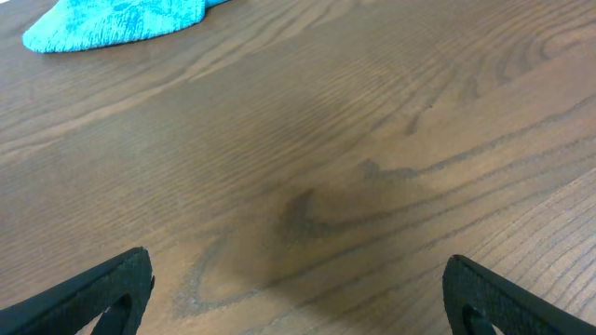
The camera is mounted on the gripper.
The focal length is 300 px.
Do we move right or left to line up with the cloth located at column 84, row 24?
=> left
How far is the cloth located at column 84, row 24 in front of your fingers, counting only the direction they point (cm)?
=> 32.2 cm
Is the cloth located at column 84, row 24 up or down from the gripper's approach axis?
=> up
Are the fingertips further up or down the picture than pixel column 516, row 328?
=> up
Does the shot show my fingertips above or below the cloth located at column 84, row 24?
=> below
